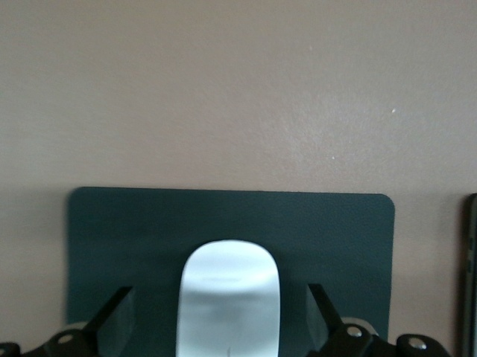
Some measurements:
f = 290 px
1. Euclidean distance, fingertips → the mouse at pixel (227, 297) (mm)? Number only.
8
